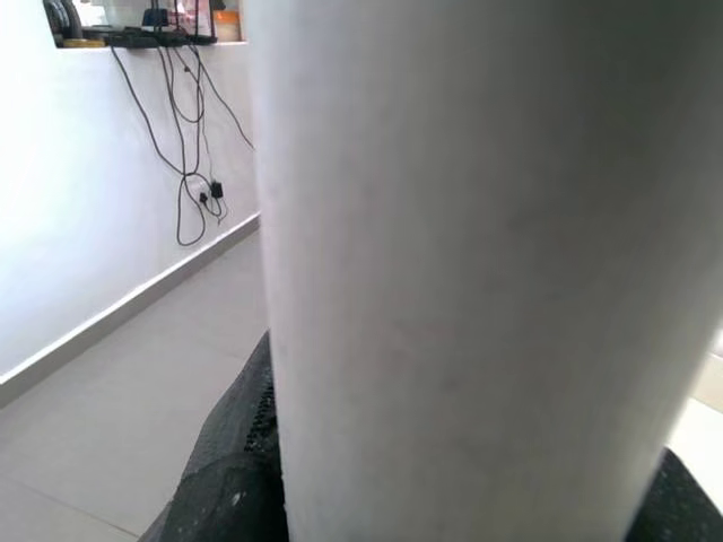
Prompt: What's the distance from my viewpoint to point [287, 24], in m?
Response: 0.044 m

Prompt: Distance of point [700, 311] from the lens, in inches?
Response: 2.1 in

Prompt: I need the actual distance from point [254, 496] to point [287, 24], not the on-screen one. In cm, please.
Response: 5.8 cm

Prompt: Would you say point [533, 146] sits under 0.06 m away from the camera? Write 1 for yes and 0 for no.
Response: 1

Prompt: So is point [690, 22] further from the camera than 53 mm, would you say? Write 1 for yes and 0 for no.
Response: 0

